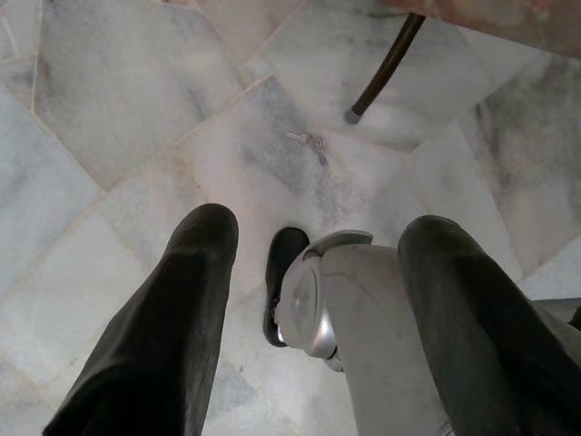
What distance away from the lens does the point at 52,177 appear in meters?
0.577

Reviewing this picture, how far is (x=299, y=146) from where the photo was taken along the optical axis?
61.3 cm

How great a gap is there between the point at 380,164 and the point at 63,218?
0.524m

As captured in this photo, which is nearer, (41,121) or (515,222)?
(41,121)

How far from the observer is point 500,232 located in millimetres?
648

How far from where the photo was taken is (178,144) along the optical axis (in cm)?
59.4

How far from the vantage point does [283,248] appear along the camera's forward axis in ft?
1.927

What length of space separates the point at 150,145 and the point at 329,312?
0.471 meters

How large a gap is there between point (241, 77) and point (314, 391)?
54.0 cm

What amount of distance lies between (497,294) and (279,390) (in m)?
0.620

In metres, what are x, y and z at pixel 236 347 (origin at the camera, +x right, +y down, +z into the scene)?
(-0.090, 0.221, 0.607)

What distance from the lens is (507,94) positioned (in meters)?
0.647

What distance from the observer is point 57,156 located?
0.577 metres

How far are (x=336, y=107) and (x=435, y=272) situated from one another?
570 mm

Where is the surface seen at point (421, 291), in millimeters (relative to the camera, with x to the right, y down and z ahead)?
(33, 19, 91)

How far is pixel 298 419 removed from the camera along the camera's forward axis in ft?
2.031

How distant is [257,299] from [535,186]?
53.3 cm

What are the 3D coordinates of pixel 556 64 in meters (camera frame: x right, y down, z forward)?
(0.477, -0.268, 0.653)

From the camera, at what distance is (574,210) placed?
659 millimetres

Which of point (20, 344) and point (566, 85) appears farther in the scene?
point (566, 85)

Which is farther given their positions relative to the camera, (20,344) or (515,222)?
(515,222)
